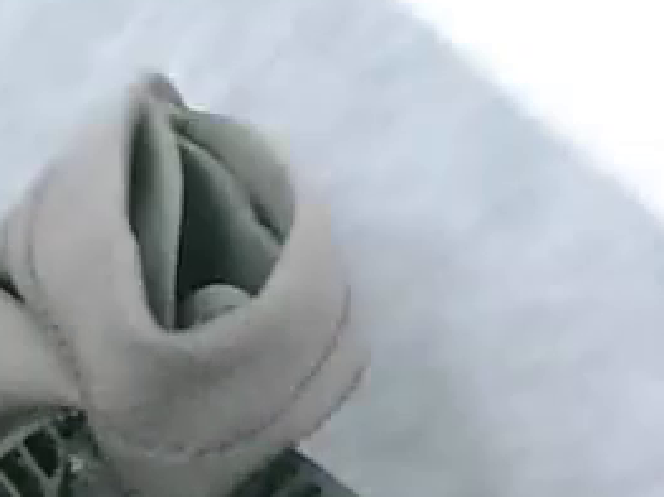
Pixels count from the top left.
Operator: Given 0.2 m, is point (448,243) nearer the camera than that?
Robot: no
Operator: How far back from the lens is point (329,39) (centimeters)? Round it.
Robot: about 42 cm
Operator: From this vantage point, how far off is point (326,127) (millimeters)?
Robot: about 413 mm
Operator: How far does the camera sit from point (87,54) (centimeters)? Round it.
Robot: about 38 cm
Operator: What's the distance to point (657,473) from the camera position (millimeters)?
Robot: about 423 mm
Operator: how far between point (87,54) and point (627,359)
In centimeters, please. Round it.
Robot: about 22 cm
